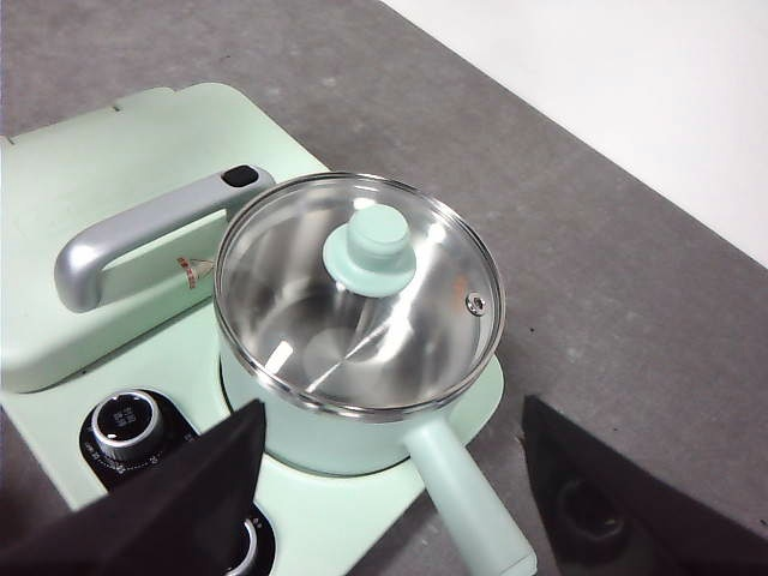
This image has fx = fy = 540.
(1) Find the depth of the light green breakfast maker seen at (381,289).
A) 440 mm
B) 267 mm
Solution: B
